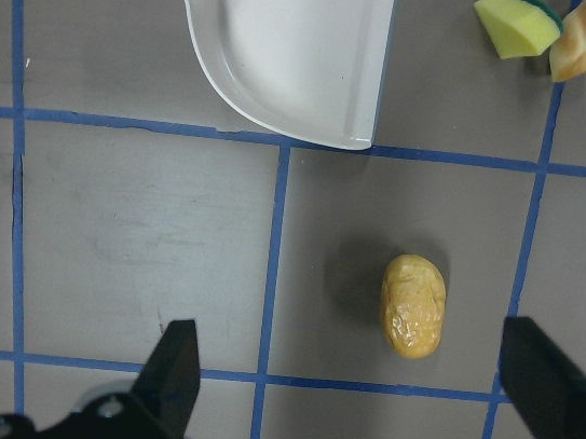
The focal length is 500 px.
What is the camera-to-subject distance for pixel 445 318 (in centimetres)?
47.7

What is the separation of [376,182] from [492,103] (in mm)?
131

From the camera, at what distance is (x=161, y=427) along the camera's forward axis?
0.308ft

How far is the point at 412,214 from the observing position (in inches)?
18.34

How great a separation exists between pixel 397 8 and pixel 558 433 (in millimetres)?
398

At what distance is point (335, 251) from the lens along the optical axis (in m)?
0.47

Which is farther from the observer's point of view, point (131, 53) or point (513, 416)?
point (513, 416)

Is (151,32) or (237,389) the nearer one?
(151,32)

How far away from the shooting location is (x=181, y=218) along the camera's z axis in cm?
46.3

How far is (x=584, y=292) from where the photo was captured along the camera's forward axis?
47.3cm

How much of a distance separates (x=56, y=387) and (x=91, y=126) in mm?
251

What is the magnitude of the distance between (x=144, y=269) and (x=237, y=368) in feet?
0.43

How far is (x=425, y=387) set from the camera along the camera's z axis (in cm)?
48.4

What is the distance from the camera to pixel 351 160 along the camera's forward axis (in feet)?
1.49

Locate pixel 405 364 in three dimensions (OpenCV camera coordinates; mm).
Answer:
(109, 140, 482)

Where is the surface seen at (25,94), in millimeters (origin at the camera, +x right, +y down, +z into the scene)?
(-234, -110, 442)

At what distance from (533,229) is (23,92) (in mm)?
480

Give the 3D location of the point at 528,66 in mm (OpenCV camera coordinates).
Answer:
(216, -141, 451)

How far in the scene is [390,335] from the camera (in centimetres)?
44.0

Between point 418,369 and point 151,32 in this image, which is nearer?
point 151,32

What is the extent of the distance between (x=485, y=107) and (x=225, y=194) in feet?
0.83
